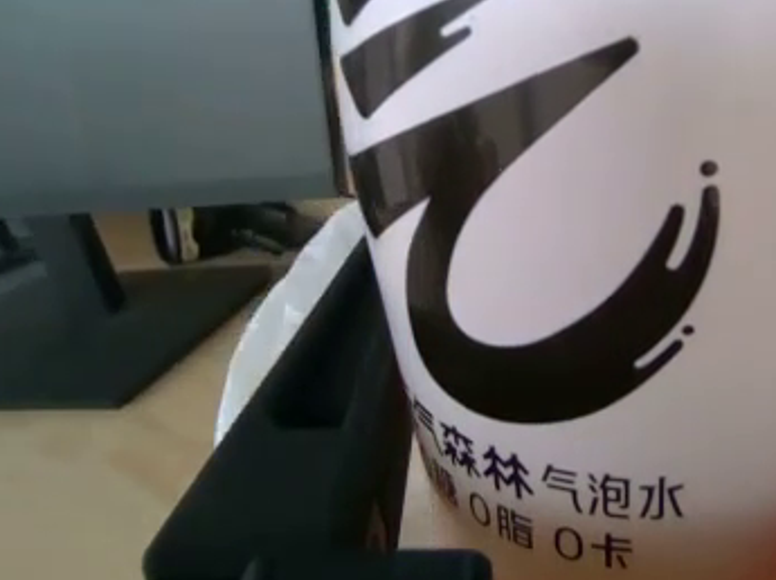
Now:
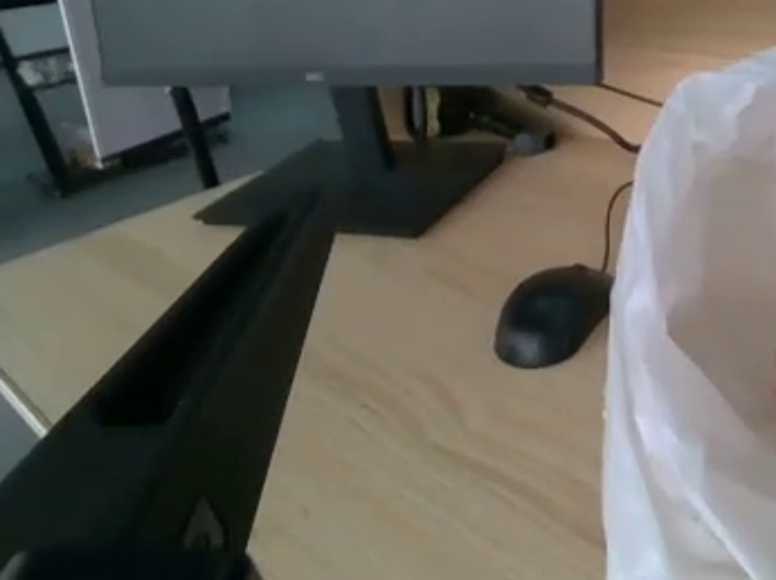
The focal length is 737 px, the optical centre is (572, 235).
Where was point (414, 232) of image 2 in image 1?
[118, 399]
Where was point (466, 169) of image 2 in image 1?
[210, 303]
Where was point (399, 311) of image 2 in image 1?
[51, 531]
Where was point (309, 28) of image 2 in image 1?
out of view
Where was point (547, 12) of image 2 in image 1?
[264, 116]
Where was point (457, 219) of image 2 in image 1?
[185, 373]
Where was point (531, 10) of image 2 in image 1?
[245, 114]
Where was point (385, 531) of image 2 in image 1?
out of view
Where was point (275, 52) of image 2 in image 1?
out of view
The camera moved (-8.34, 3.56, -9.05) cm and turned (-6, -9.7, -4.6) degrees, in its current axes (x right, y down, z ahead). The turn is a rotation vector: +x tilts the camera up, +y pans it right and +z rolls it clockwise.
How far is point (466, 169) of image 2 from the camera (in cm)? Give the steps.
Match in image 1: (210, 303)
Lens distortion: small
Without the rotation = (210, 303) rotated by (6, 9.7, 4.6) degrees = (354, 201)
Shift in x = 354 - 466 = -112 px
Pixels from centre = 354 - 572 = -218 px
Depth = (focal length × move right - pixels from centre × move ahead) / shift = (737 × (-8.34) - (-218) × (-9.05)) / (-112) = (-6146.58 - 1972.9) / (-112) = -8119.48 / (-112) = 72.5 cm
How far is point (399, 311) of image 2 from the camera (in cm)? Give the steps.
Match in image 1: (51, 531)
Lens distortion: small
Without the rotation = (51, 531) rotated by (6, 9.7, 4.6) degrees = (216, 389)
Shift in x = 216 - 399 = -183 px
Pixels from centre = 216 - 572 = -356 px
Depth = (focal length × move right - pixels from centre × move ahead) / shift = (737 × (-8.34) - (-356) × (-9.05)) / (-183) = (-6146.58 - 3221.8) / (-183) = -9368.38 / (-183) = 51.2 cm
